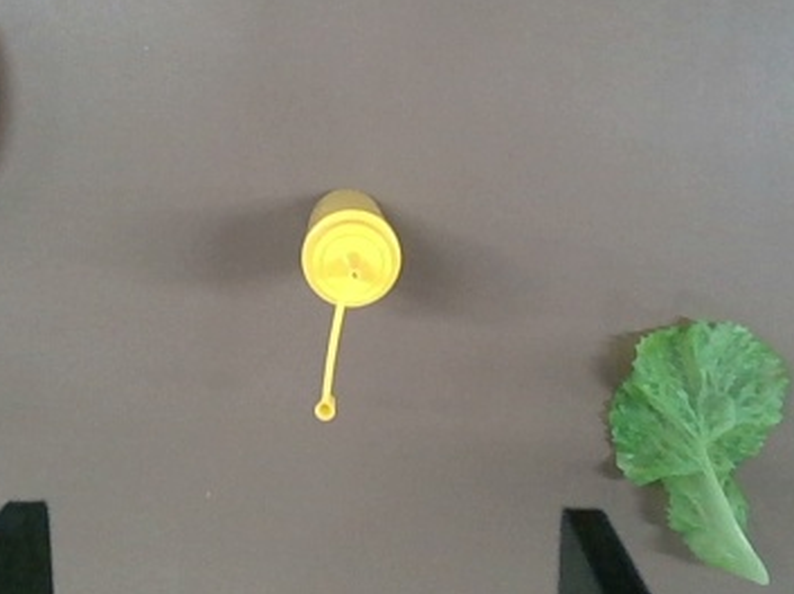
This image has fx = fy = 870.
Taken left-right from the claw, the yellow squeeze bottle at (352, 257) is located 0.2 inches to the right.
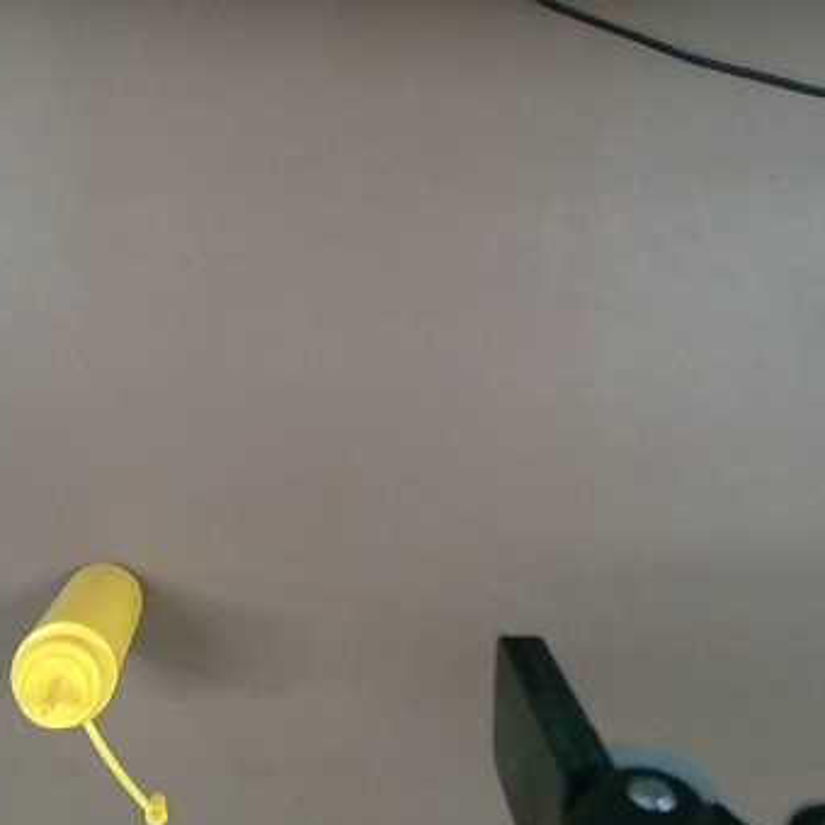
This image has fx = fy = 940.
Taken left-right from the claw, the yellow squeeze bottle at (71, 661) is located 3.3 inches to the left.
